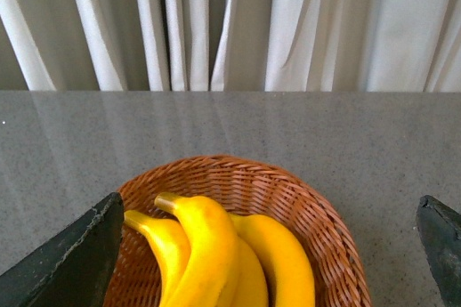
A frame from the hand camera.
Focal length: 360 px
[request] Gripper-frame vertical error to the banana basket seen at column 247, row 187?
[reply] Down 17.9 cm.
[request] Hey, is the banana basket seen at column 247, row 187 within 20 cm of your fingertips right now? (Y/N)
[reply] N.
